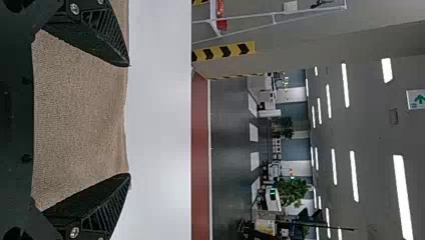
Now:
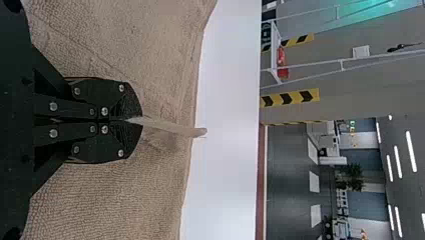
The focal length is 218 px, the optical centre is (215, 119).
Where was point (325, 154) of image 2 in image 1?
[263, 108]
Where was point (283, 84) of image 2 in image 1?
[222, 37]
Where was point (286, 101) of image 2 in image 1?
[225, 54]
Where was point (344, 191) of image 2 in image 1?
[278, 140]
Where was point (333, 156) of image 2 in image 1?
[270, 109]
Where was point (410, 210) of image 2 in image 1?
[324, 148]
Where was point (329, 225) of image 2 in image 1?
[265, 168]
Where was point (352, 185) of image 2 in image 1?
[284, 134]
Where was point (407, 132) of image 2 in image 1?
[327, 85]
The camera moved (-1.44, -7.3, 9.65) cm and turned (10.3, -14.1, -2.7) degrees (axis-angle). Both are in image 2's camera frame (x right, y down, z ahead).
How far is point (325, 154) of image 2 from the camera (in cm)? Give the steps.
Match in image 1: (263, 108)
Lens distortion: small
With the camera's turn undone = (263, 108) rotated by (-10.3, 14.1, 2.7) degrees = (324, 152)
Shift in y = 152 - 154 = -2 px, too small to triangulate
Depth by eye: about 839.2 cm
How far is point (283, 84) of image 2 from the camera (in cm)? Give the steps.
Match in image 1: (222, 37)
Lens distortion: small
With the camera's turn undone = (222, 37) rotated by (-10.3, 14.1, 2.7) degrees = (279, 79)
Shift in y = 79 - 84 = -5 px, too small to triangulate
Depth by eye: about 218.8 cm
